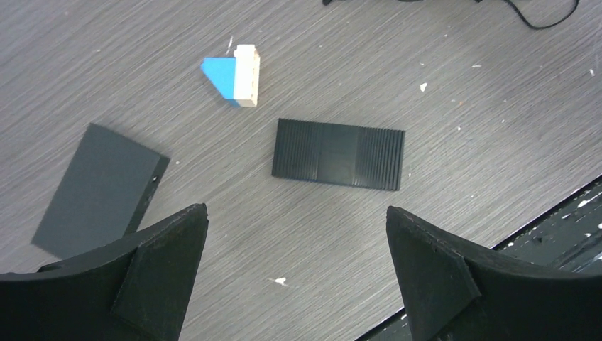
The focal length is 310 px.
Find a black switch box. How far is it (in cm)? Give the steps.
Pixel: (109, 182)
Edge pixels: (61, 181), (141, 221)
Size in the image = sqrt((141 - 61)**2 + (221 - 181)**2) = 89 px
Real size ~ 10.3 cm
Distance = focal length * real size / size in the image = 310 * 10.3 / 89 = 35.9 cm
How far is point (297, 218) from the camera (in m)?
0.36
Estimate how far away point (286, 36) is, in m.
0.38
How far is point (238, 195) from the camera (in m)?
0.36
